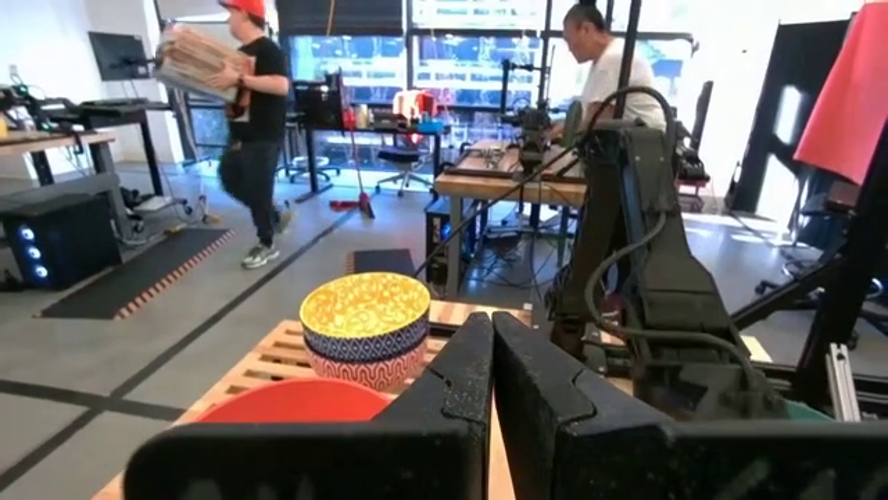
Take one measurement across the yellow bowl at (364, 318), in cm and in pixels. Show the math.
Actual size ≈ 12.2 cm
Opposite edges: (300, 317), (428, 317)
Apparent size = 428 − 300 = 128 px
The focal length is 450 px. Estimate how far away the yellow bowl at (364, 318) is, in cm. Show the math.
Depth = focal length × actual size / apparent size = 450 × 12.2 / 128 = 42.9 cm
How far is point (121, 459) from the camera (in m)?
1.54
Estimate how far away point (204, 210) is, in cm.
382.6
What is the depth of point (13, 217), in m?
2.50
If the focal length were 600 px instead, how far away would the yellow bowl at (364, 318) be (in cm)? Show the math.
Depth = focal length × actual size / apparent size = 600 × 12.2 / 128 = 57.2 cm
